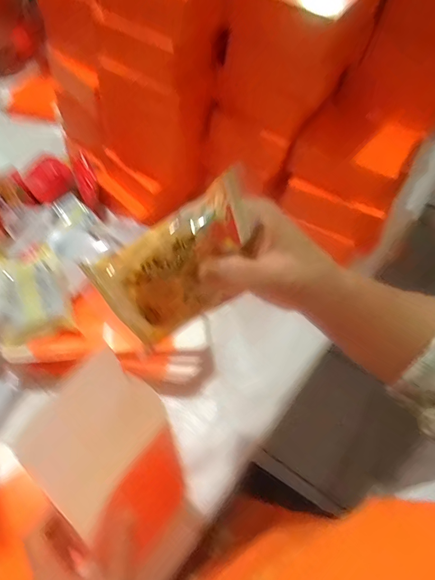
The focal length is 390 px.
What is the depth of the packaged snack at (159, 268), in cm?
24.6
